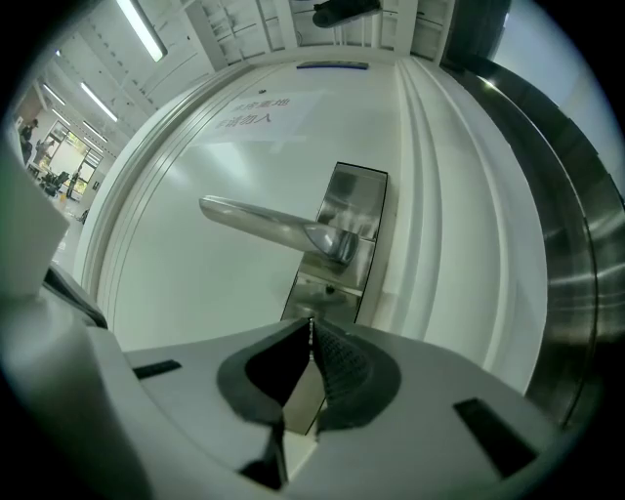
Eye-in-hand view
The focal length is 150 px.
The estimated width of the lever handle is 2.0 cm.
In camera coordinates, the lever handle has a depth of 9.9 cm.
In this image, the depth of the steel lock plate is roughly 15.0 cm.
